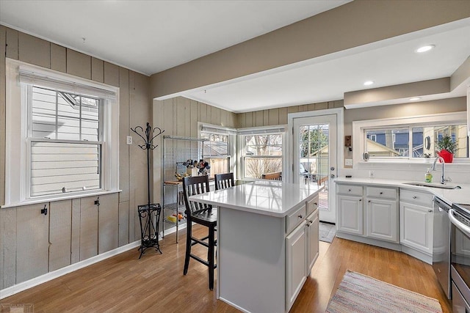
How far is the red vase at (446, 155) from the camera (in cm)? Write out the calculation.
Edges: (438, 155), (453, 155)
Physical size ≈ 20.7 cm
Apparent size = 453 - 438 = 15 px
Focal length ≈ 210 px
Distance from the camera = focal length × physical size / apparent size = 210 × 20.7 / 15 = 289.8 cm
